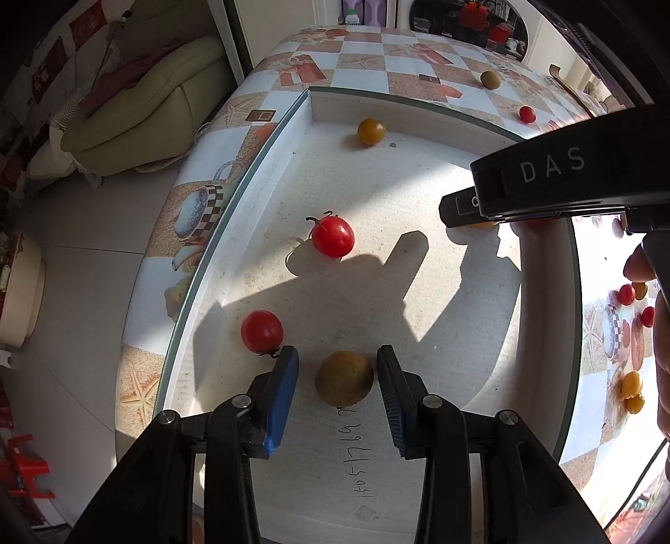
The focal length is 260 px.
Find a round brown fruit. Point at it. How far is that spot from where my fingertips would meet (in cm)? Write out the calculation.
Where the fingertips would meet: pixel (336, 353), depth ≈ 13.1 cm
Round brown fruit: pixel (343, 382), depth ≈ 10.3 cm
Ahead = object depth − fingertip depth = 10.3 − 13.1 = -2.8 cm
Right of the fingertips ≈ 0.3 cm
Down from the fingertips ≈ 0.6 cm
Straight-line distance = √(ahead² + right² + down²) = √((-2.8)² + 0.3² + 0.6²) = 2.9 cm
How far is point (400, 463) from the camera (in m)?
0.11
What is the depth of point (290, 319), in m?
0.14
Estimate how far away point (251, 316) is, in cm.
12.2
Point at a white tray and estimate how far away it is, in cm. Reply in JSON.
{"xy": [475, 310], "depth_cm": 13.5}
